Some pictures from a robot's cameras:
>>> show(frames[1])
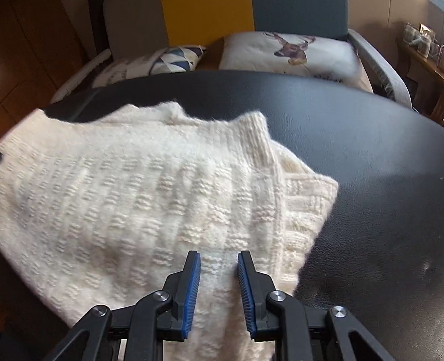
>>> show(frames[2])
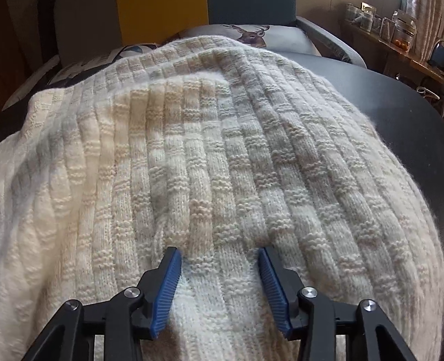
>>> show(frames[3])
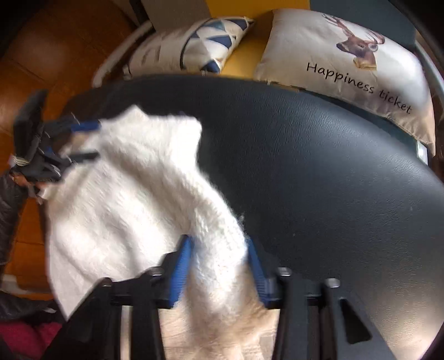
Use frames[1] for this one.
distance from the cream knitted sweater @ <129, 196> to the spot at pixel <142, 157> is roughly 4cm
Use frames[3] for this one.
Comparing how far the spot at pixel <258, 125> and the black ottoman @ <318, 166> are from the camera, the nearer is the black ottoman @ <318, 166>.
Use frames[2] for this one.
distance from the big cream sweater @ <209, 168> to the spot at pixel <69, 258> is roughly 11cm
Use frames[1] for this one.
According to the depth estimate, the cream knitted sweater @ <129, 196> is 17cm from the camera.
